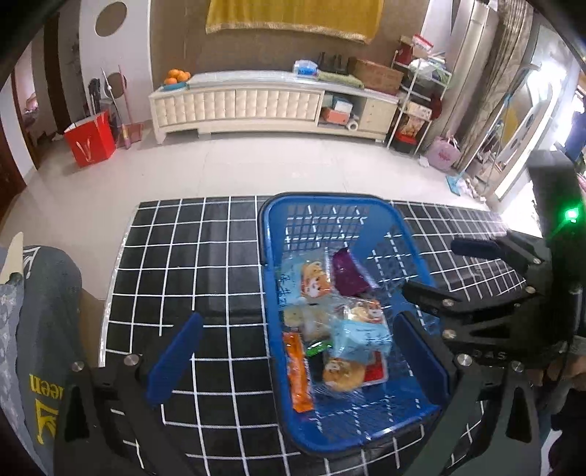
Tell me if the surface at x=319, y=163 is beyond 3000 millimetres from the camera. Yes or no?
no
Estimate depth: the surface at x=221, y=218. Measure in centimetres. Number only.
38.3
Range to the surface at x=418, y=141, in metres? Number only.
1.505
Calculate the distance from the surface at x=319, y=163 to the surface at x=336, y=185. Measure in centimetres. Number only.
20.4
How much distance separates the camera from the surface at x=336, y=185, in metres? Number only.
1.184
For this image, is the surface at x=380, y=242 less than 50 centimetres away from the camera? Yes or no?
yes
